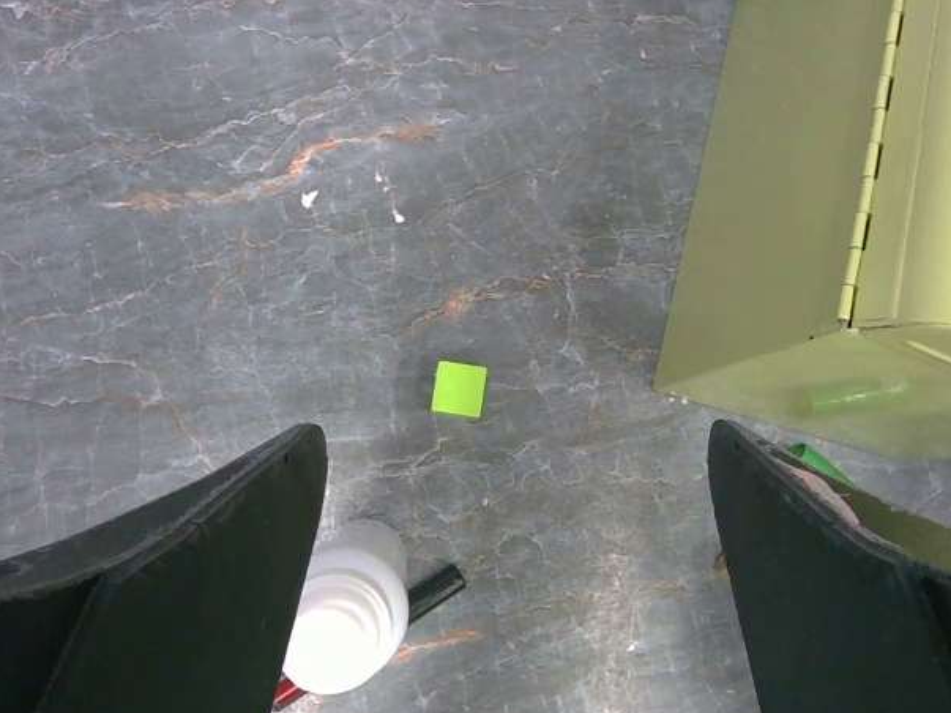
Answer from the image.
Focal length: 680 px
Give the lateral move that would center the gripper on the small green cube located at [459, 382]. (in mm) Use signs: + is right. -28
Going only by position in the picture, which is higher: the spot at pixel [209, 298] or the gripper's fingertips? the spot at pixel [209, 298]
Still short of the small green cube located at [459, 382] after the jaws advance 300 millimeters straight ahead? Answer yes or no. no
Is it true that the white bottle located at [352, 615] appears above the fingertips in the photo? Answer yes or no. no
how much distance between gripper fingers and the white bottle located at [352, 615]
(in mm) 87
